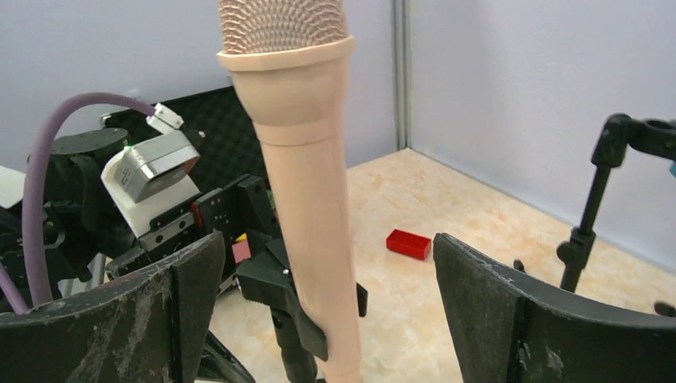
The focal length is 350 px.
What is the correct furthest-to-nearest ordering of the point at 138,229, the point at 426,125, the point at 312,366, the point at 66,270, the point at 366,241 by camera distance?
the point at 426,125 > the point at 366,241 > the point at 66,270 > the point at 312,366 > the point at 138,229

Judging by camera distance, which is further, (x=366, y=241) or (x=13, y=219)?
(x=366, y=241)

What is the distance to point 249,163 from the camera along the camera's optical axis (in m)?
0.701

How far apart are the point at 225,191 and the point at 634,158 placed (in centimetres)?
55.2

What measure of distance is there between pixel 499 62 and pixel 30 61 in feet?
2.513

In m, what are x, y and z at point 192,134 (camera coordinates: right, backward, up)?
(-0.102, -0.241, 0.042)

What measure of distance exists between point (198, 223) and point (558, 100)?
56.5 centimetres

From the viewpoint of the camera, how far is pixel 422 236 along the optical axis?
0.581 metres

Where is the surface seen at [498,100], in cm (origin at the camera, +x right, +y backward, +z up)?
(30.0, -64.2, 17.5)

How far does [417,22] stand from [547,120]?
357 millimetres

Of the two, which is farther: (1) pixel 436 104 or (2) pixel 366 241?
(1) pixel 436 104

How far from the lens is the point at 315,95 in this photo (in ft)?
0.394

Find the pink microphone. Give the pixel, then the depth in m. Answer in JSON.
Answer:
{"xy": [307, 199], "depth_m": 0.145}

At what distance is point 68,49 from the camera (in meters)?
0.535

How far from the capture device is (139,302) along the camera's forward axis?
0.276 ft

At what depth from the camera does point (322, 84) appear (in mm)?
119

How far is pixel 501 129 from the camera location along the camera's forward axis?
66.2 centimetres

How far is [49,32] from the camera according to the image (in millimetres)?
517
